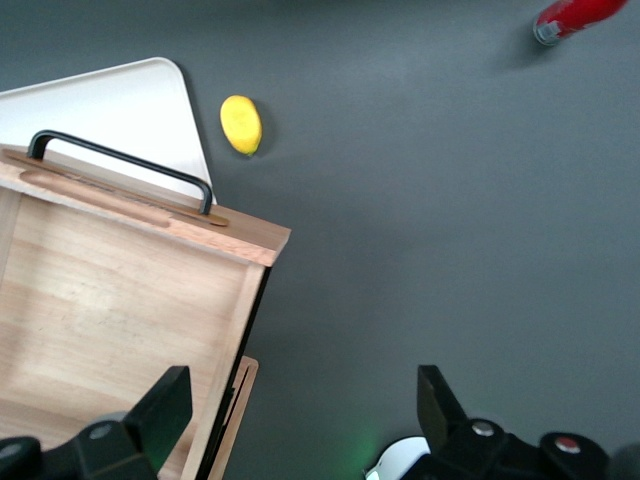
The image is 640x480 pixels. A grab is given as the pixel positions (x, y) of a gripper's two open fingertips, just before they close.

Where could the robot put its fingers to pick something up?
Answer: [[219, 126], [269, 127]]

